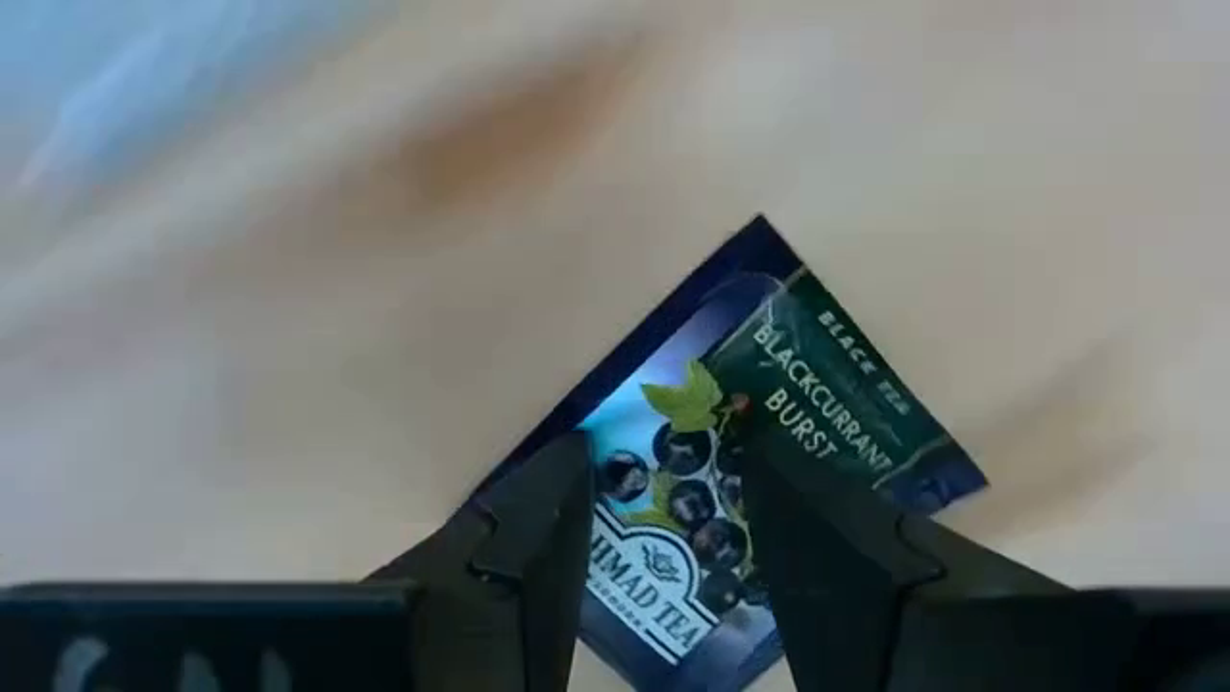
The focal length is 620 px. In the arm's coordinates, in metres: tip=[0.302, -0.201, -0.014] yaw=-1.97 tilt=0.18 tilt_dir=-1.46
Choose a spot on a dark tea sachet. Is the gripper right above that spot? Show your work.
Dark tea sachet: pixel (771, 462)
Going straight down, the gripper lands at: (677, 460)
Offset right in the image ≈ 0.009 m
Offset up in the image ≈ 0.007 m
Image right, in the arm's axes = (cos(yaw), sin(yaw)) = (cos(-1.97), sin(-1.97)) = (-0.389, -0.921)
Image up, in the arm's axes = (-sin(yaw), cos(yaw)) = (0.921, -0.389)
Move = offset right · image right + offset up · image up = 0.009 · (-0.389, -0.921) + 0.007 · (0.921, -0.389) = (0.003, -0.011) m
Target = tip + move = (0.302, -0.201) + (0.003, -0.011) = (0.305, -0.212) m
Distance to move = √(0.003² + (-0.011)²) = 0.011 m
Lined up (within 0.02 m)? 0.011 < 0.02, so yes
